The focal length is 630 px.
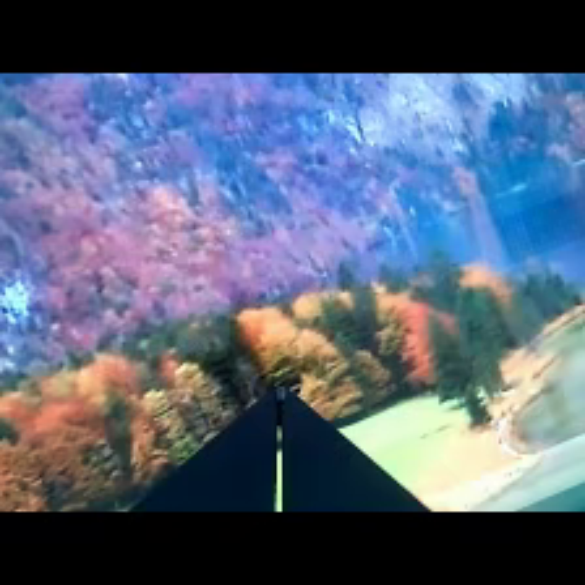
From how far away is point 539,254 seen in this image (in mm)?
402

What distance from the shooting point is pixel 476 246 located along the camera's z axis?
1.310 feet

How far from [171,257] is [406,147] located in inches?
6.42

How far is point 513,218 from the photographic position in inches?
15.81

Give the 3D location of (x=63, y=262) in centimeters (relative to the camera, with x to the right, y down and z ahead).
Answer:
(-12.6, -2.5, 37.5)

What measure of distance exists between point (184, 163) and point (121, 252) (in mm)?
67

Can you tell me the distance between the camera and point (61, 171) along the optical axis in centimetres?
37.8

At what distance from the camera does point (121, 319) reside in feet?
1.238

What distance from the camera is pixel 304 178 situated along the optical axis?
39.1cm

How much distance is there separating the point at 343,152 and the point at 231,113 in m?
0.074

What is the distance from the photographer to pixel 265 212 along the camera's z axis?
1.275 feet

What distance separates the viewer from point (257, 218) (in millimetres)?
388

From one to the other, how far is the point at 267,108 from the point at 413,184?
0.339 feet

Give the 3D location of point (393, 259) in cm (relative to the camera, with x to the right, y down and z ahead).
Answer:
(7.4, -2.8, 39.4)

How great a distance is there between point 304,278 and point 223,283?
5.0 cm

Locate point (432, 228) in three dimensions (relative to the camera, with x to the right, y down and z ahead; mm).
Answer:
(99, -48, 397)

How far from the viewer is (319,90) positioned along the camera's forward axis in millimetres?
394

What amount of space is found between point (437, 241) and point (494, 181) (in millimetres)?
54
